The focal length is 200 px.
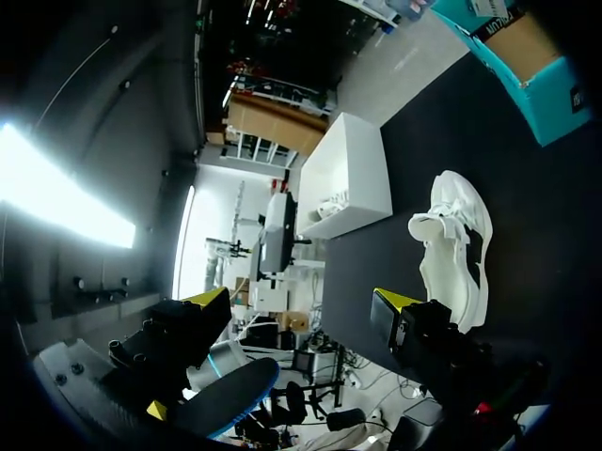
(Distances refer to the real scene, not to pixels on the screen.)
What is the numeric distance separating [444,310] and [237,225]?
4497 millimetres

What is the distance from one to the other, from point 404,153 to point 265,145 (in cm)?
511.5

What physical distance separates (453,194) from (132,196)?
4312 millimetres

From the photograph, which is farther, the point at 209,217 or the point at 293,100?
the point at 209,217

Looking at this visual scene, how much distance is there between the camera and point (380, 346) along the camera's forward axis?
41.5 centimetres

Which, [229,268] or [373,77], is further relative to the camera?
[229,268]

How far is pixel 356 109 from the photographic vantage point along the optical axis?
2292mm

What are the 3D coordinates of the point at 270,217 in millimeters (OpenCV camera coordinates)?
(-295, -38, 1819)

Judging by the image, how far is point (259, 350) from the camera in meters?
1.75

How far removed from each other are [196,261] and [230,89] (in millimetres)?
3829

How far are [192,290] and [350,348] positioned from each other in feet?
15.42

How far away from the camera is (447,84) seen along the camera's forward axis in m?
0.29

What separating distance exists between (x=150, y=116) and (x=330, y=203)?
12.963 feet

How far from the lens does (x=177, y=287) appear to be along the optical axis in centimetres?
391.8

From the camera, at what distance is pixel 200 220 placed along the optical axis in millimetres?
4519

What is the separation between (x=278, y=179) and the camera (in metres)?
5.45

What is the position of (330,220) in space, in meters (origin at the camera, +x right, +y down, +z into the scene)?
(0.078, -0.004, 0.551)

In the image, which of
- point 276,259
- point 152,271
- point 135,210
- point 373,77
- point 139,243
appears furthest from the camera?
point 152,271

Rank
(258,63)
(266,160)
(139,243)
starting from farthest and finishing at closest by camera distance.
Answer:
1. (266,160)
2. (139,243)
3. (258,63)

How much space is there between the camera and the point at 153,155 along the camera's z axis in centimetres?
320.3

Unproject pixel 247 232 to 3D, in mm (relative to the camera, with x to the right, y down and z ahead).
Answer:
(-1277, 254, 4538)

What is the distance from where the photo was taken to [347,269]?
64.8 cm

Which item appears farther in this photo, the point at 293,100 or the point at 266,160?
the point at 266,160
